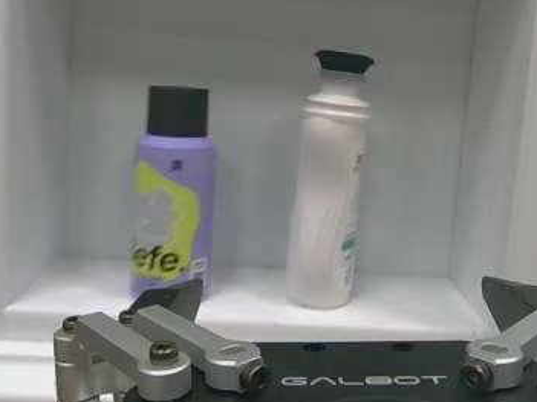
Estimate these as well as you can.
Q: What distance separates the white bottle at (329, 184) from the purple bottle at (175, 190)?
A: 3.4 inches.
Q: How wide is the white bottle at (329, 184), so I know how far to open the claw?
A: 1.5 inches.
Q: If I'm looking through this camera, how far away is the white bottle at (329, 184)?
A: 13.4 inches.
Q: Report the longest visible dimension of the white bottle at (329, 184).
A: 5.8 inches.
